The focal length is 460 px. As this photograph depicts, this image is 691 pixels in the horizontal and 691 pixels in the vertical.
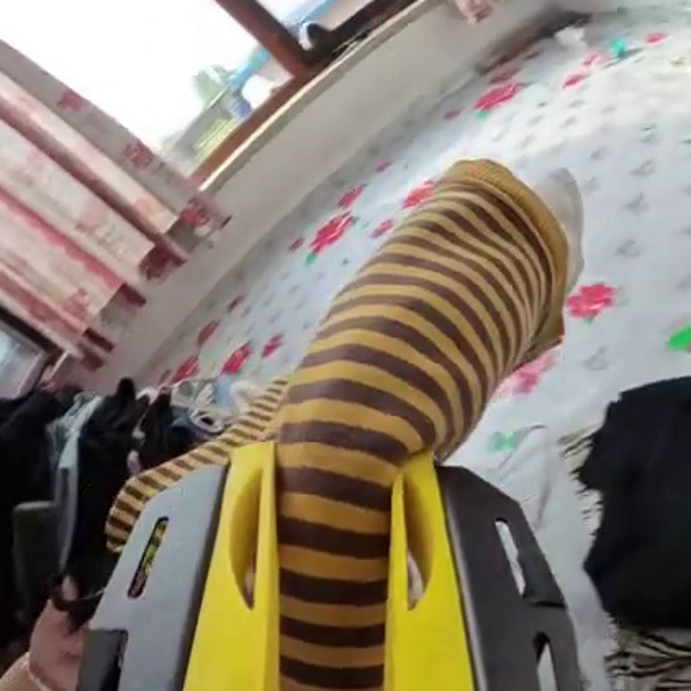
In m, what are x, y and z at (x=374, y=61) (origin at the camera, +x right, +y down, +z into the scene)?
(0.120, -1.069, 1.589)

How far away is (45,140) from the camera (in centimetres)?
131.6

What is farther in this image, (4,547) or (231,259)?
(231,259)

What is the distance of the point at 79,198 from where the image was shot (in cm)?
146.6

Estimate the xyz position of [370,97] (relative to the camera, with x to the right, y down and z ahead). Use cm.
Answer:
(10.6, -94.2, 164.8)

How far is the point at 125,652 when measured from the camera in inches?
2.24

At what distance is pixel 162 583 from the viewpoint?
6.9 centimetres

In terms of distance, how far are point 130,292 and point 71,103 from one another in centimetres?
73.9

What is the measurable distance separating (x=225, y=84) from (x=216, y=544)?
6.344 feet

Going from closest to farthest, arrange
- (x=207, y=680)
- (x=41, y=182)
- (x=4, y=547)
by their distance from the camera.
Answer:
(x=207, y=680)
(x=4, y=547)
(x=41, y=182)

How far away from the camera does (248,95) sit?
1.682 meters

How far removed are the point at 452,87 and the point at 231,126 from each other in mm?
869

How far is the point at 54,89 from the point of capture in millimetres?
1241

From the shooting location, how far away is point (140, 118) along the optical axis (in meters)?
1.567

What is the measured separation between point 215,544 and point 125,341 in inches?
74.96

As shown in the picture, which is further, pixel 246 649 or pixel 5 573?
pixel 5 573

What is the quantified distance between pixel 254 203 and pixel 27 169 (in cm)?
84.4

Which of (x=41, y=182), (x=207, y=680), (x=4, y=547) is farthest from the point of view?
(x=41, y=182)

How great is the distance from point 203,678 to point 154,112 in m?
1.930

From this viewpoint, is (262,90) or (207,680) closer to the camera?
(207,680)

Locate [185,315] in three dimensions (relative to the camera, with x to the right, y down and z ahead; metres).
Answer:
(-0.637, -0.138, 1.794)

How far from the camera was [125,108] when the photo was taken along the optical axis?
1.528m

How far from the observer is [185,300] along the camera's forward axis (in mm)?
1766
